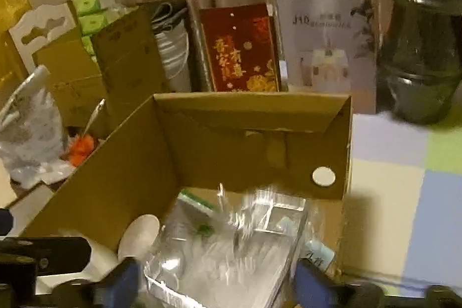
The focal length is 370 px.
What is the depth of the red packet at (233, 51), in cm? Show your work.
True size ≈ 10.2 cm
Opposite edges: (208, 55), (274, 45)
Size in pixels = √((274 − 208)² + (55 − 45)²) = 67 px
Depth = focal length × true size / size in pixels = 370 × 10.2 / 67 = 56.3 cm
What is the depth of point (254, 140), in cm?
37.8
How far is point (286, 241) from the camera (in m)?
0.138
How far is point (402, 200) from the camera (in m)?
0.374
